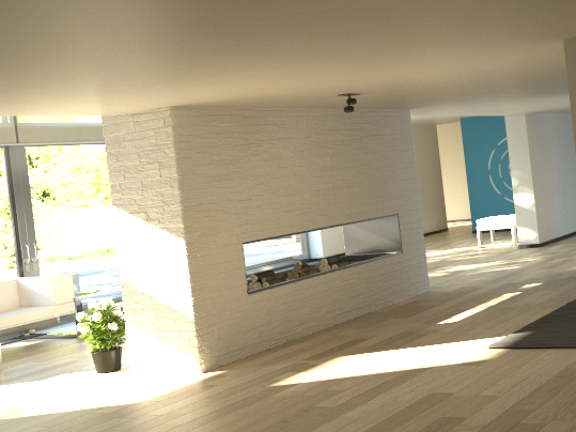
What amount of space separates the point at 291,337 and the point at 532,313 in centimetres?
202

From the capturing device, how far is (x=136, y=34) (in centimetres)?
385

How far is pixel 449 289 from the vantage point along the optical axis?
32.9ft

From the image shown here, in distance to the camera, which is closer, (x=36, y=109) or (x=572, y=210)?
(x=36, y=109)

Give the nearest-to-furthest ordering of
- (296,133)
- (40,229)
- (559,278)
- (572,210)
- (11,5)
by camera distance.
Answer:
(11,5) < (296,133) < (559,278) < (40,229) < (572,210)

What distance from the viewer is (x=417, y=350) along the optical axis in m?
6.83

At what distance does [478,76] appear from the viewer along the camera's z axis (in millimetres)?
7089

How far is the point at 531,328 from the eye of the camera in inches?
276

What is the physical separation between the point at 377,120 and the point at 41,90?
4690 millimetres

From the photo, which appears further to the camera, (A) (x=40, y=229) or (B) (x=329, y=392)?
(A) (x=40, y=229)

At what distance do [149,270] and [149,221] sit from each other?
1.18ft

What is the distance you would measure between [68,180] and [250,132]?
4.46 meters

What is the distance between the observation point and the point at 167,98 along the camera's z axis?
21.1 feet

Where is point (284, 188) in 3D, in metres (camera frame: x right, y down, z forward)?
(-0.02, -0.23, 8.04)

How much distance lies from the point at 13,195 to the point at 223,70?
627 cm

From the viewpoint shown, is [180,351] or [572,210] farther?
[572,210]

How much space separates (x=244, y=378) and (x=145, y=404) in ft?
2.48

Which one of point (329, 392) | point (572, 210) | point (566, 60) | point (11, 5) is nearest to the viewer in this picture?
point (11, 5)

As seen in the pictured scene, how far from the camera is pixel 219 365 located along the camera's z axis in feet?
23.6

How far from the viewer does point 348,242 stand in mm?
9991

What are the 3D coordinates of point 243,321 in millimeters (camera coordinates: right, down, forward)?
(-342, 816, 7460)

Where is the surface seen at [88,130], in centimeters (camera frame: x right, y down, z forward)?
(-240, -103, 1174)

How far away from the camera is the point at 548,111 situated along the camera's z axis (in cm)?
1374
